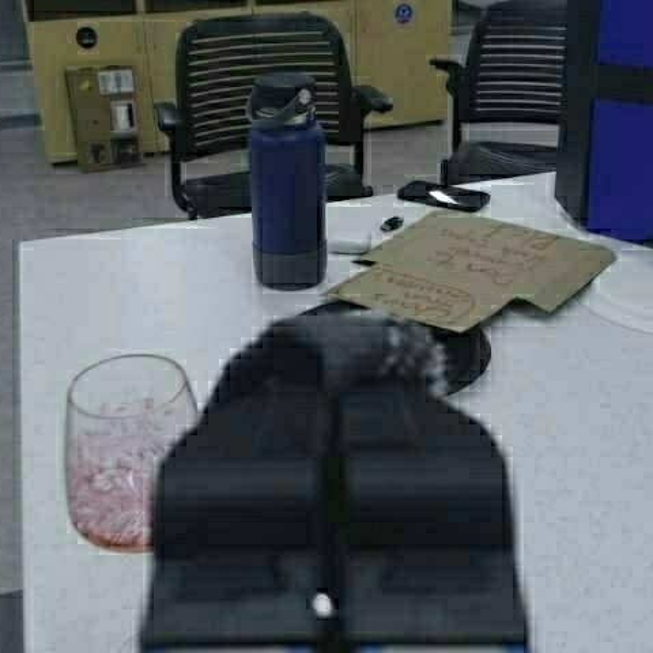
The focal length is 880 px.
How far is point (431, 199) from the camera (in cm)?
124.6
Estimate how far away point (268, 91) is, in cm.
91.0
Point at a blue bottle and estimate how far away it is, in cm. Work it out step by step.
Pixel: (286, 143)
Edges: (286, 73), (288, 288)
Span in the image = √((288 - 286)² + (288 - 73)²) = 215 px
Real span ≈ 24.0 cm
Distance from the camera = focal length · real span / span in the image = 880 · 24.0 / 215 = 98.2 cm
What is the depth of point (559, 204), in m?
1.220
